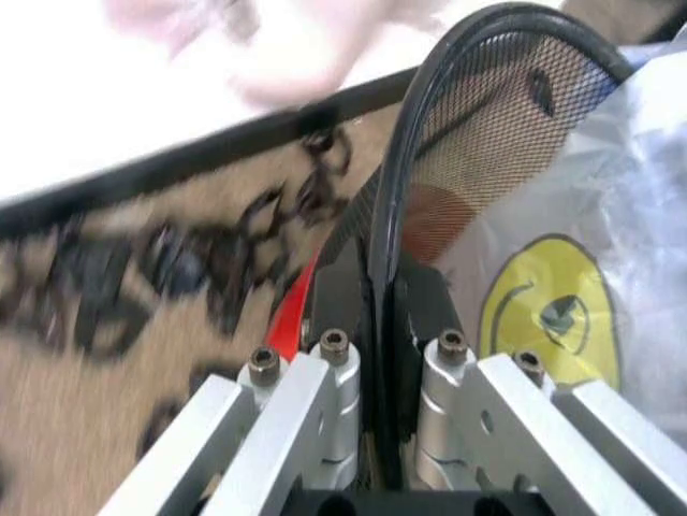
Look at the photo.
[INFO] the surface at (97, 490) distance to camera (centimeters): 31
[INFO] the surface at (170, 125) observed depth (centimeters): 33
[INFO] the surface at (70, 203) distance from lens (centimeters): 33
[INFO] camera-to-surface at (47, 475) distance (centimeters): 31
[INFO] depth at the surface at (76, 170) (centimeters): 31
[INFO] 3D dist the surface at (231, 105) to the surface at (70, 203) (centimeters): 17
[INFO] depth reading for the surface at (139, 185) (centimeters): 36
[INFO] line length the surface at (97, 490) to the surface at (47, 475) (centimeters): 4
